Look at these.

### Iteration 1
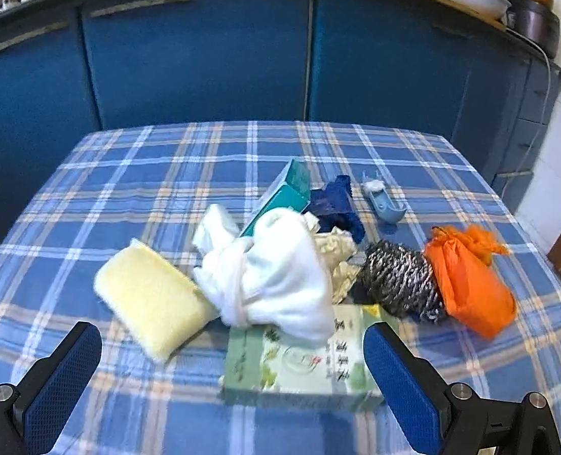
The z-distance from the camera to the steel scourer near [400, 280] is 7.3 inches.
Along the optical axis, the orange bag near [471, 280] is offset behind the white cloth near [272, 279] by 0.8 inches.
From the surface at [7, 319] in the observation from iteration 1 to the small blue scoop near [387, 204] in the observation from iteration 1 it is 13.7 inches.
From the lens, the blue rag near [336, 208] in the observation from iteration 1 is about 9.2 inches away.

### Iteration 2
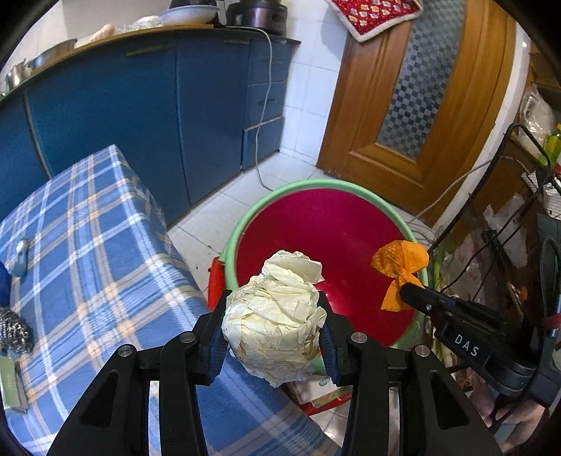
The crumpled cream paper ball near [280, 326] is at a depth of 3.2 inches.
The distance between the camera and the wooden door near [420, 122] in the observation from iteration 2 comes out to 31.6 inches.
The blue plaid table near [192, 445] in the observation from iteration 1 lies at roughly 5.1 inches from the camera.
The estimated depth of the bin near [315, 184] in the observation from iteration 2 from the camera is 11.6 inches.
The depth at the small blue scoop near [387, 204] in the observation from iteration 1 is 11.3 inches.
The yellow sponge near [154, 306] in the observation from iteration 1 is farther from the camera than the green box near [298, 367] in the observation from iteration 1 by 0.9 inches.
